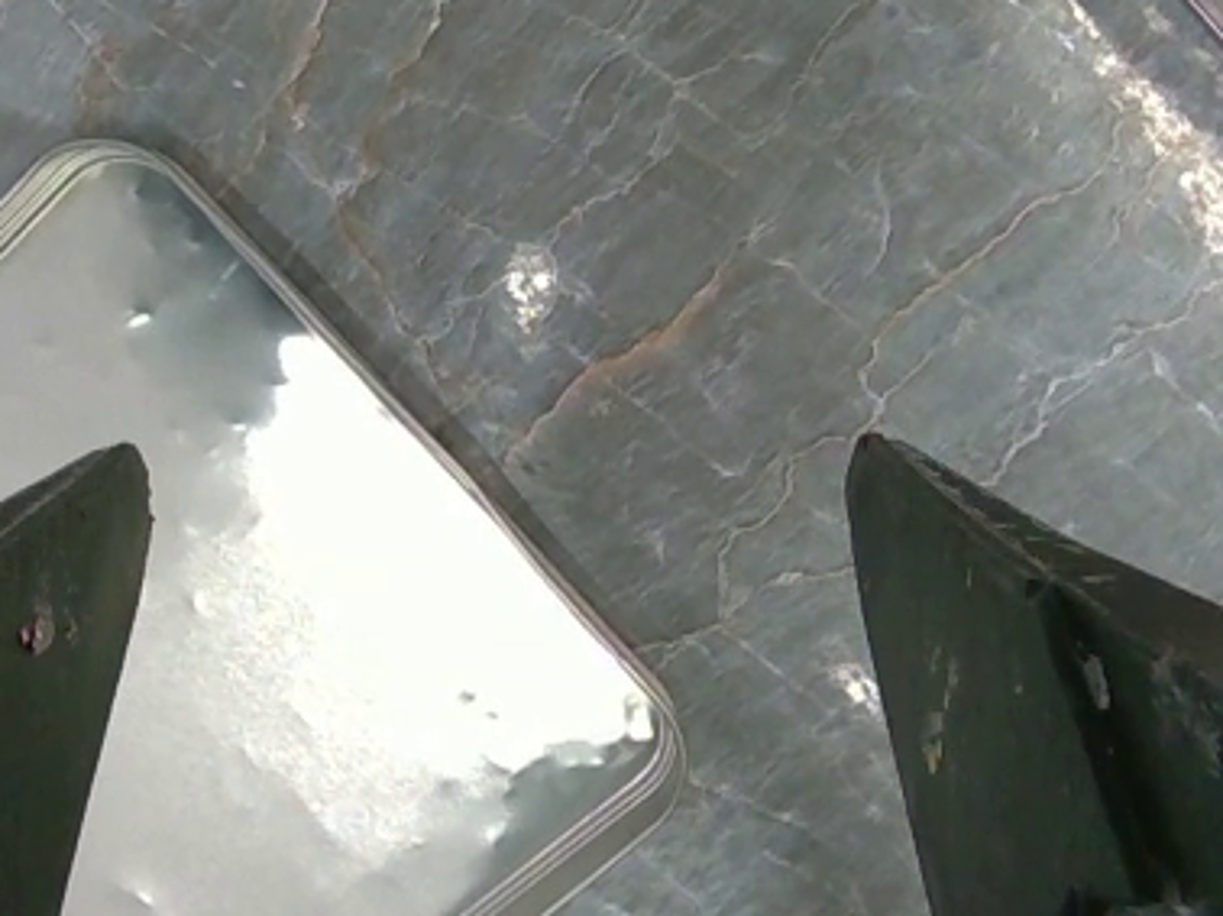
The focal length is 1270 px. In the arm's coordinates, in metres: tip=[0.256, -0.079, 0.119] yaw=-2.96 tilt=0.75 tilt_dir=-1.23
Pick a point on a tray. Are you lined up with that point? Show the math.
Tray: pixel (380, 746)
Going straight down, the gripper lands at: (583, 329)
Gap right in the picture: about -0.044 m
Gap up in the picture: about -0.092 m
Picture right, in the arm's axes = (cos(yaw), sin(yaw)) = (cos(-2.96), sin(-2.96)) = (-0.984, -0.181)
Picture up, in the arm's axes = (-sin(yaw), cos(yaw)) = (0.181, -0.984)
Move = gap right * picture right + gap up * picture up = -0.044 * (-0.984, -0.181) + (-0.092) * (0.181, -0.984) = (0.027, 0.098) m
Goal = tip + move = (0.256, -0.079) + (0.027, 0.098) = (0.283, 0.019) m
Length of the move = sqrt(0.027^2 + 0.098^2) = 0.102 m
Lined up (within 0.02 m)? 0.102 >= 0.02, so no
